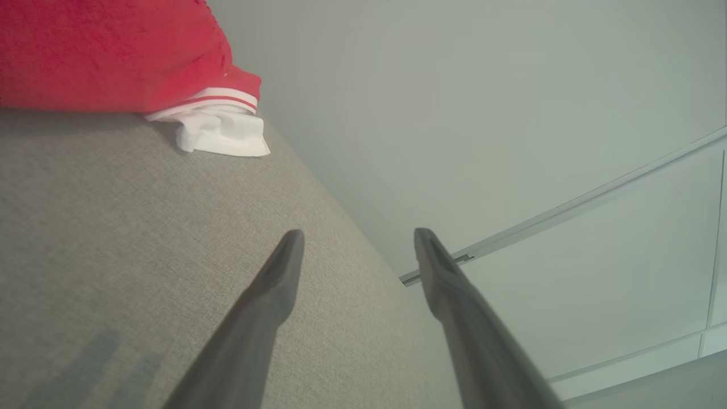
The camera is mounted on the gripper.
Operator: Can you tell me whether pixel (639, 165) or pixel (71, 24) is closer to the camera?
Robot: pixel (71, 24)
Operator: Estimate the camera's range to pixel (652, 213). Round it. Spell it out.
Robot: eighty centimetres
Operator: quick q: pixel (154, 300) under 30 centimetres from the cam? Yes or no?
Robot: yes
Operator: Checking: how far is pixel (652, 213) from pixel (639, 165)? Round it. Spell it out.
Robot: nineteen centimetres
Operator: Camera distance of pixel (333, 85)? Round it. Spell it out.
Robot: sixty-five centimetres
